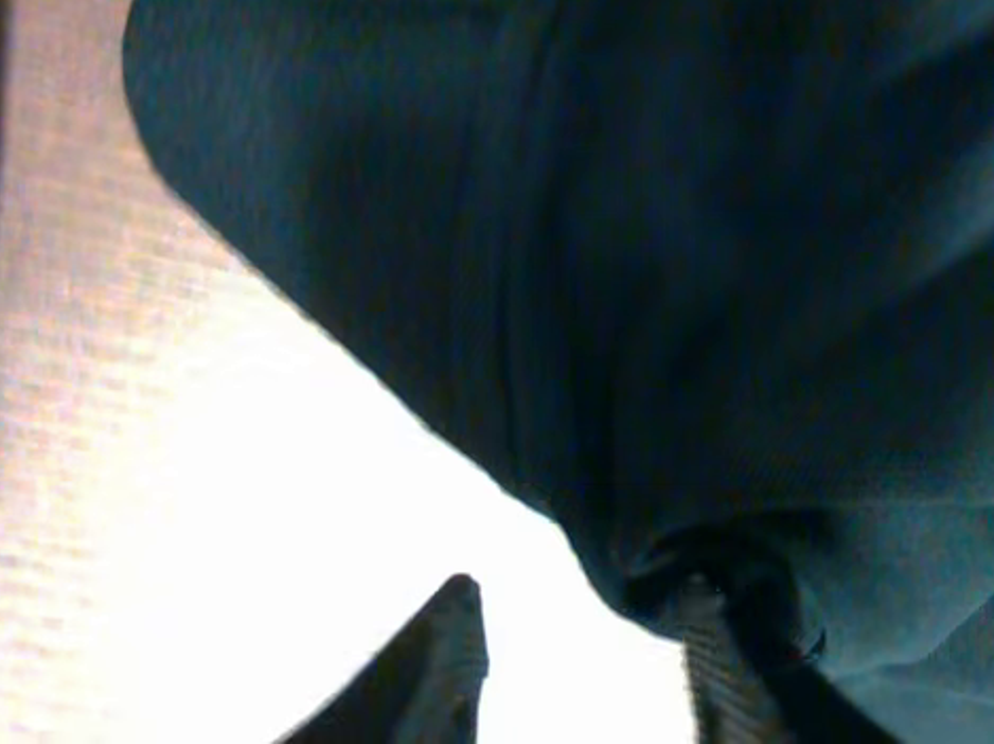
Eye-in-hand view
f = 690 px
Measured horizontally, which side edge of the photo is a shorter distance from the black garment located at (781,249): left or right?
A. left
B. right
B.
In which direction, left or right, would the black garment located at (781,249) travel across the frame if it were taken away from the middle?
A. right
B. left
A.
